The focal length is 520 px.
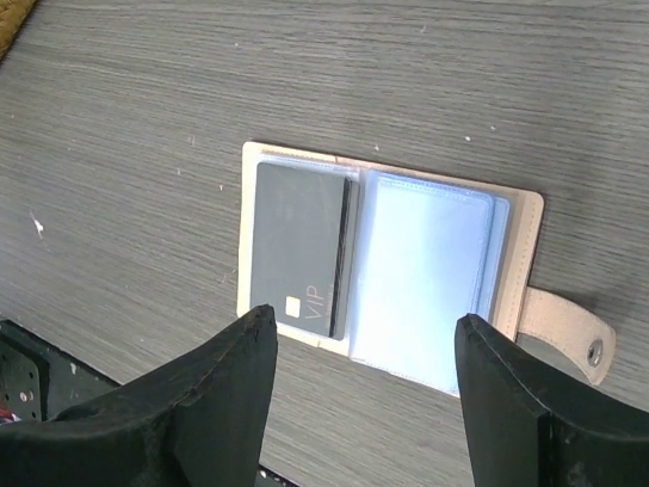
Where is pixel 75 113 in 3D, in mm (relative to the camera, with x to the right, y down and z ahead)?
(-167, -87, 369)

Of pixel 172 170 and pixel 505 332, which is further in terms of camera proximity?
pixel 172 170

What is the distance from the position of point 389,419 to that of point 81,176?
27.0 centimetres

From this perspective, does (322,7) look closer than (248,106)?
Yes

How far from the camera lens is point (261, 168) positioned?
0.274 meters

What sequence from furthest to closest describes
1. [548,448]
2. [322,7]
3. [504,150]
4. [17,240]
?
[17,240] → [322,7] → [504,150] → [548,448]

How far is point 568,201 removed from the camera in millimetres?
204

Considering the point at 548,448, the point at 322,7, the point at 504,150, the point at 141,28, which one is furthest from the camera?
the point at 141,28

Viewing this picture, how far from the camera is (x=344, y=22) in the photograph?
0.806ft

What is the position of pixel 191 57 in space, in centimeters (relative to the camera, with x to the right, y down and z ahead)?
(-7.4, -10.4, 30.2)

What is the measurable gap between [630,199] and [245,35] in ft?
0.671

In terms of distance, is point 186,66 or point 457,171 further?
point 186,66

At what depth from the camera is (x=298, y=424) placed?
0.311 metres

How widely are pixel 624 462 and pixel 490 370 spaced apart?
0.171 feet

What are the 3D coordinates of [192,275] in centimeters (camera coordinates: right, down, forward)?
(-8.2, 2.0, 33.6)

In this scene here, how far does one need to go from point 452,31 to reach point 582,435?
0.199 m

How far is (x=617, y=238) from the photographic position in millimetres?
196

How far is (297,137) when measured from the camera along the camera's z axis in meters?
0.272

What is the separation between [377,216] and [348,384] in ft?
0.328

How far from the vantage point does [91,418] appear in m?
0.071

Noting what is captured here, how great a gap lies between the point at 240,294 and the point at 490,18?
198 mm

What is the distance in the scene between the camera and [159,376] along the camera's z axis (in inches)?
3.73

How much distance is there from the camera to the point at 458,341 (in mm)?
135
